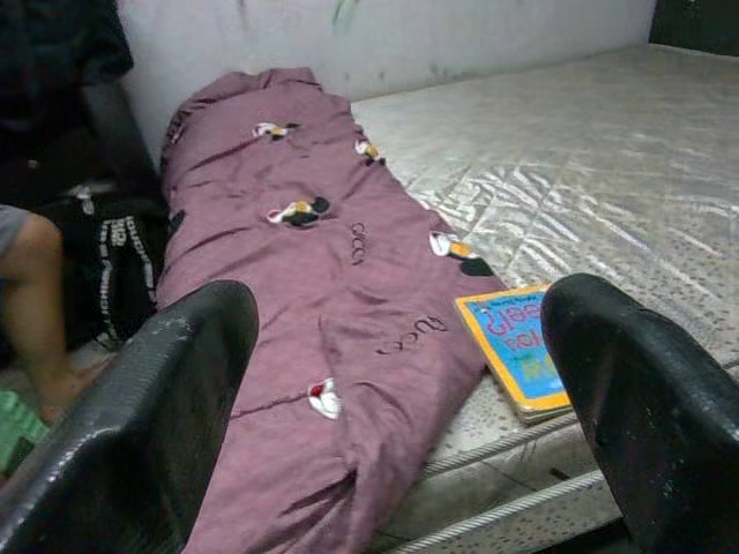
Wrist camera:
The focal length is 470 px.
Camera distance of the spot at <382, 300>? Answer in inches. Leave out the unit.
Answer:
24.8
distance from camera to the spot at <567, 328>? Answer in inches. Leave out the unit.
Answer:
3.5
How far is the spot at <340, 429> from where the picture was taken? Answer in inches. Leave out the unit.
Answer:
16.8
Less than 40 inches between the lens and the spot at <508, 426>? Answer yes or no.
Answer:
yes
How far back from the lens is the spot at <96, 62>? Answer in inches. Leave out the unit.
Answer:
38.9
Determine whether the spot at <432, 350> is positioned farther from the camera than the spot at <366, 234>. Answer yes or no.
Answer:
no
